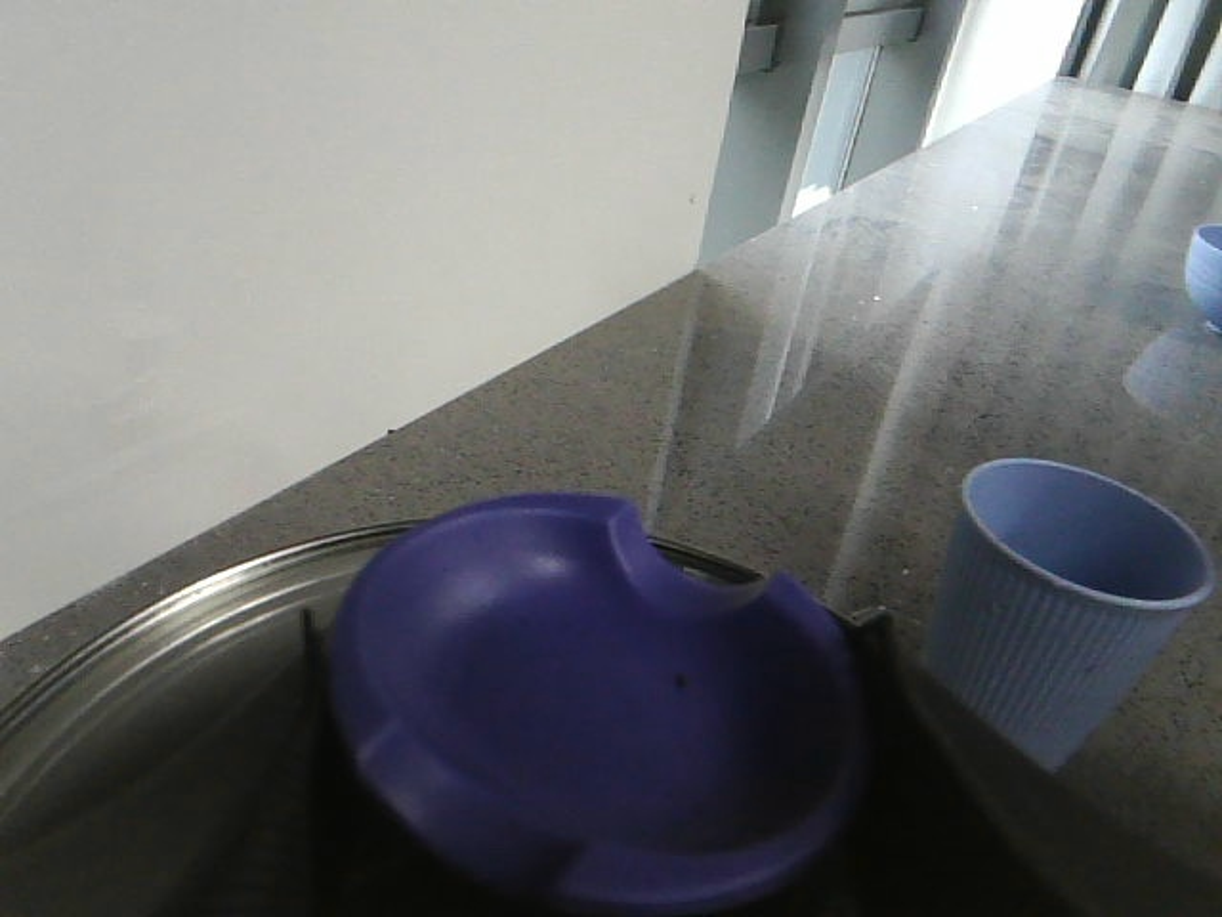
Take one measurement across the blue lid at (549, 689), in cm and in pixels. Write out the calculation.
True span ~ 6.1 cm
Endpoints: (346, 594), (840, 827)
Span in the image = sqrt((840 - 346)**2 + (827 - 594)**2) = 546 px
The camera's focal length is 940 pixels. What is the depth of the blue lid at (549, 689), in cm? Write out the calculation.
Depth = focal length * true span / span in the image = 940 * 6.1 / 546 = 10.5 cm
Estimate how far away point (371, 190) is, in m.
0.416
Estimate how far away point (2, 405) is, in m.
0.312
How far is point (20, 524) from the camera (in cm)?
33.5
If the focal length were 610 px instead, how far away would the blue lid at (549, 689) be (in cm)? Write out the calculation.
Depth = focal length * true span / span in the image = 610 * 6.1 / 546 = 6.8 cm
